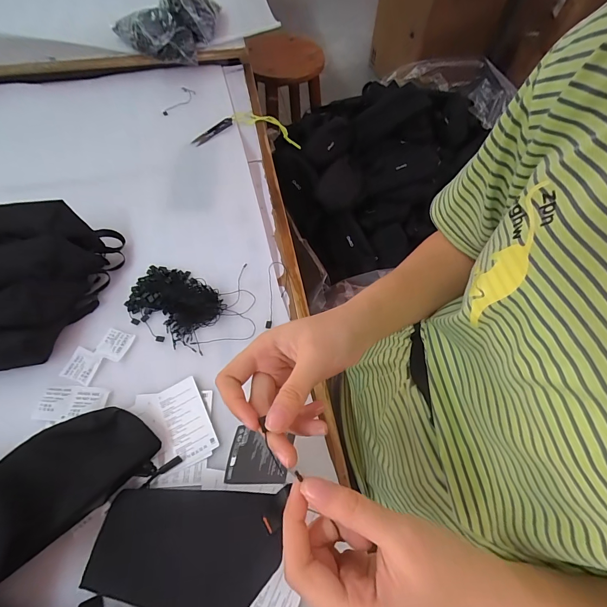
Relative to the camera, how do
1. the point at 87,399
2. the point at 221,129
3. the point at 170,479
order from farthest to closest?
the point at 221,129 > the point at 87,399 > the point at 170,479

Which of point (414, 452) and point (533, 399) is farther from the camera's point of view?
point (414, 452)

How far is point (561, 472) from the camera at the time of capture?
0.201 metres

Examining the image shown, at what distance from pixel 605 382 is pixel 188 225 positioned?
51.5 centimetres

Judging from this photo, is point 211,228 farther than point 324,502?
Yes

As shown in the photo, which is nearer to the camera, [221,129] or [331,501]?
[331,501]

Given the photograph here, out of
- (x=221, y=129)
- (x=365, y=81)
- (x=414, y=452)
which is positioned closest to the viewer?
(x=414, y=452)

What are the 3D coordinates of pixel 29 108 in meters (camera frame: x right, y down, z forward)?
(-0.539, -0.383, 0.664)

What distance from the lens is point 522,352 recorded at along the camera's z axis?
224 millimetres

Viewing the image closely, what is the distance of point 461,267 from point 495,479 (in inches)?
7.76

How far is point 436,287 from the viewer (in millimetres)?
343

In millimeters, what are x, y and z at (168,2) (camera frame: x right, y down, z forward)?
(-264, -587, 659)

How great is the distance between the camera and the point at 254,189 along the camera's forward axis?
574mm

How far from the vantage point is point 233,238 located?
0.532 metres

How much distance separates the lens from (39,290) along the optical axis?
1.326 ft

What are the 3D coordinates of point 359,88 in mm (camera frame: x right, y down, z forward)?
(369, -1429, 2244)

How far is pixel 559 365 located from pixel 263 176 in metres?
0.524

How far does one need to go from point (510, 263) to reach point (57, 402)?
1.556 feet

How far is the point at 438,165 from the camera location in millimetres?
857

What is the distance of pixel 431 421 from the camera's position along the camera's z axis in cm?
31.0

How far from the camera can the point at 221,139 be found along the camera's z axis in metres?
0.622

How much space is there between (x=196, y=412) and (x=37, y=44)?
2.589 feet

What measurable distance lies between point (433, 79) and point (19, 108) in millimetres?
1040
